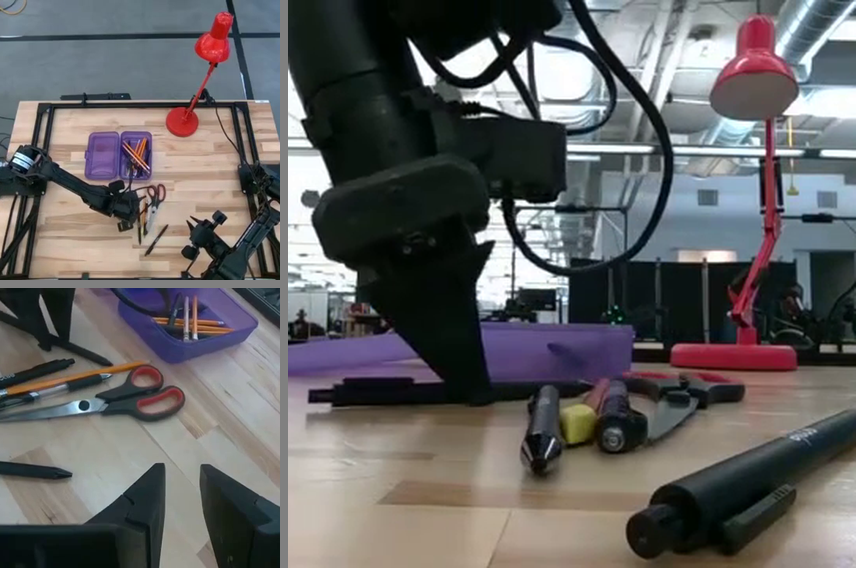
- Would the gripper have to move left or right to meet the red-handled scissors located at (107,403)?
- left
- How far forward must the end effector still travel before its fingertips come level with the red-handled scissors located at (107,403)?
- 6.3 inches
